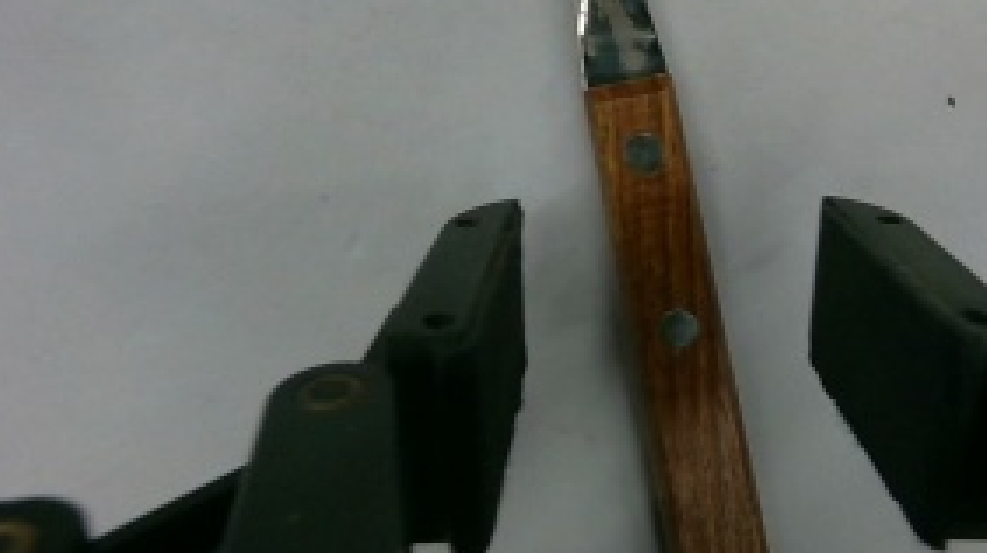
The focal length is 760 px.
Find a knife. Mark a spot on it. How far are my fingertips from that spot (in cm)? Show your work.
Where the fingertips would meet: pixel (673, 257), depth ≈ 11.4 cm
Knife: pixel (705, 488), depth ≈ 12.1 cm
Ahead = object depth - fingertip depth = 12.1 - 11.4 = 0.7 cm
Right of the fingertips ≈ 0.6 cm
Down from the fingertips ≈ 3.8 cm
Distance = √(ahead² + right² + down²) = √(0.7² + 0.6² + 3.8²) = 3.9 cm
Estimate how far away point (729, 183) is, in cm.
12.3
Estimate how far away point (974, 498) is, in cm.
7.2
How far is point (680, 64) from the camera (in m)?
0.121
